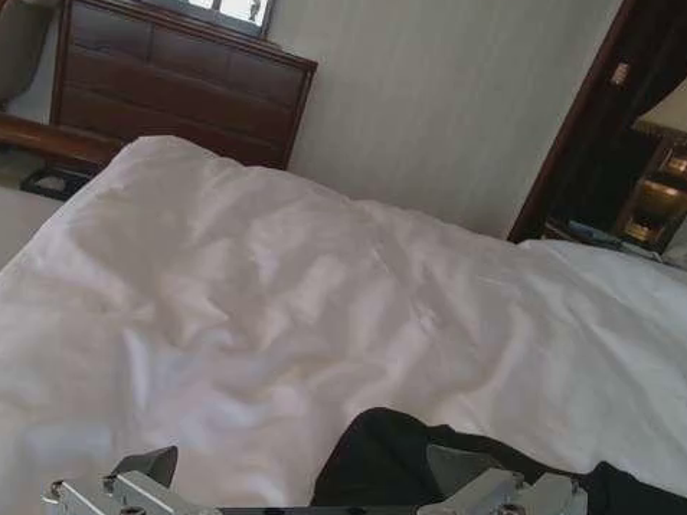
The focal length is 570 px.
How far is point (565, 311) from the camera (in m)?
1.00
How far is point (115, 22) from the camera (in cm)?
244.1
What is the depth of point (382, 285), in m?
0.81
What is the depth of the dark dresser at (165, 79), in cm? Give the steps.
Physical size ≈ 111.7 cm
Edges: (58, 53), (302, 113)
Size in the image = √((302 - 58)² + (113 - 53)²) = 251 px
Depth = focal length · physical size / size in the image = 570 · 111.7 / 251 = 253.7 cm
